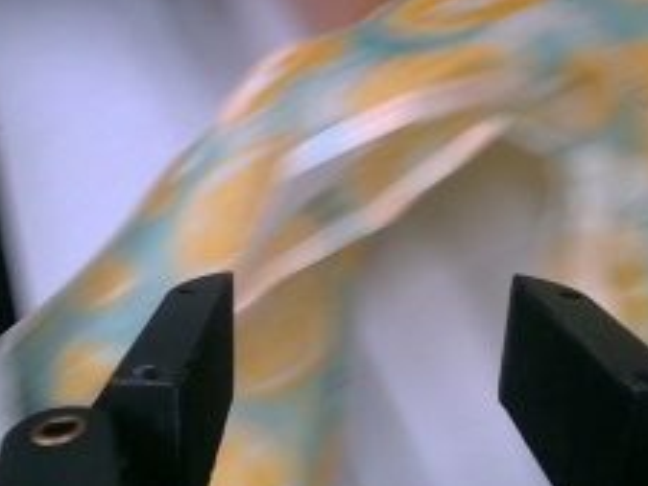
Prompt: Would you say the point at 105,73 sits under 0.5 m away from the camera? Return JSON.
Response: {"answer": true}

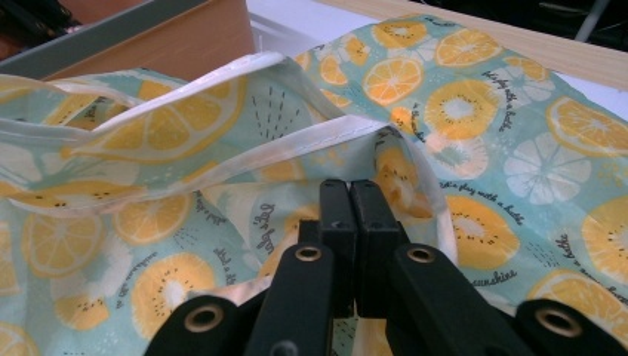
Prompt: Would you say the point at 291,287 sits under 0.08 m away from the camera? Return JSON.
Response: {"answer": true}

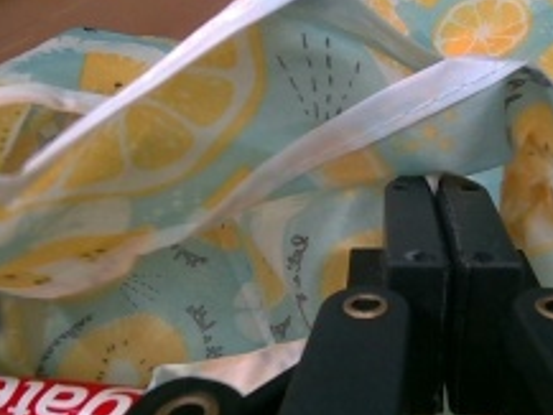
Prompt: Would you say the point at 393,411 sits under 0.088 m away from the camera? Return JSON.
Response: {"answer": true}

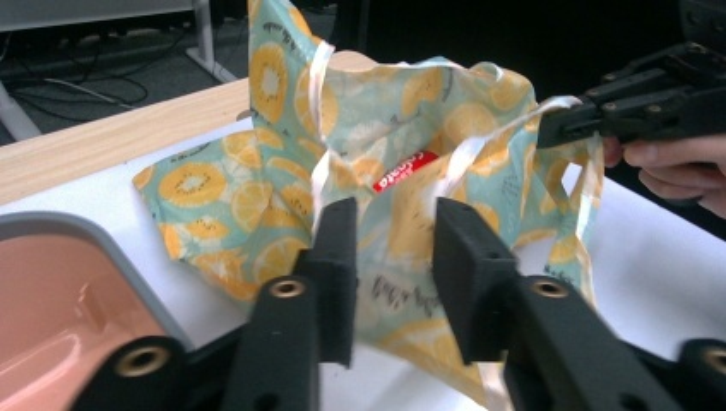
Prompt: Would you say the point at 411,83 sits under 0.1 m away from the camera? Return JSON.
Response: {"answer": false}

